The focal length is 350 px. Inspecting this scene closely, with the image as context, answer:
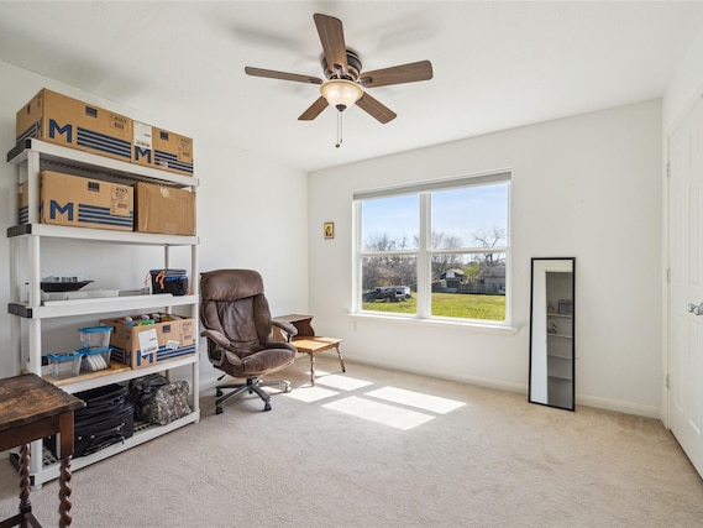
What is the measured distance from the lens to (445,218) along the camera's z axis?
3.86 m

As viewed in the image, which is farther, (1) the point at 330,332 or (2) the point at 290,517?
(1) the point at 330,332

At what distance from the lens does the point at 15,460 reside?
7.23 ft

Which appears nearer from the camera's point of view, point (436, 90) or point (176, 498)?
point (176, 498)

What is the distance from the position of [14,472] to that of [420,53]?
11.5 feet

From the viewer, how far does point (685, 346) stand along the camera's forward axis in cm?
216

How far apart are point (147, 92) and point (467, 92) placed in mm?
2440

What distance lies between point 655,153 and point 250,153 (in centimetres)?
387

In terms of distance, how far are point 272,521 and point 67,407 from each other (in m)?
1.03

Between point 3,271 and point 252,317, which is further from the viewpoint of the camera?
point 252,317

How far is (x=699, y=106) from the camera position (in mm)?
1911

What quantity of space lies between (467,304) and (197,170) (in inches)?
122

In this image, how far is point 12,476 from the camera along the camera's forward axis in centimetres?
210

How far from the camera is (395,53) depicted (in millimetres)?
2151

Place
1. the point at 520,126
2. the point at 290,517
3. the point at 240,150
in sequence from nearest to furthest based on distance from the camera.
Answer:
1. the point at 290,517
2. the point at 520,126
3. the point at 240,150

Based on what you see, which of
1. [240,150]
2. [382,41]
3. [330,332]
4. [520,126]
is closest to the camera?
[382,41]

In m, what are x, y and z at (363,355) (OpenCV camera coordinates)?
(0.17, 1.14, 4.35)

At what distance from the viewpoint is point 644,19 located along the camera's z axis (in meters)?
1.80

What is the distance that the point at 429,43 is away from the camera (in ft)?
6.76

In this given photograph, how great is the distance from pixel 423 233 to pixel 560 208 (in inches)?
55.4

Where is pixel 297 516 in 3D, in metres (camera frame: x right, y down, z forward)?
(-0.26, 1.23, 1.71)

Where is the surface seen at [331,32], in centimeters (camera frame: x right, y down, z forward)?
(-9, -108, 163)

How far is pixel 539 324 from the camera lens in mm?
3155
